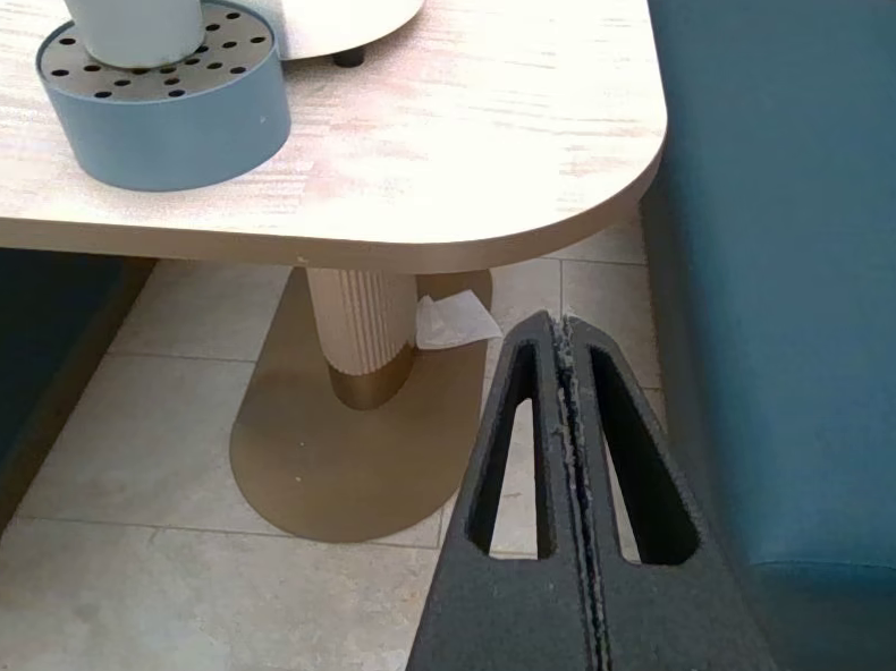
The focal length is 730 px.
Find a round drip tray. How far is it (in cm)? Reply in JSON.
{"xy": [171, 127], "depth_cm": 35.0}
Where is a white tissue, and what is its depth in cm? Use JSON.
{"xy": [454, 320], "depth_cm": 127.9}
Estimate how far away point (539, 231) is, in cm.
35.9
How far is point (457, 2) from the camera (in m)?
0.52
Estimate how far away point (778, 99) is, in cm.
102.5
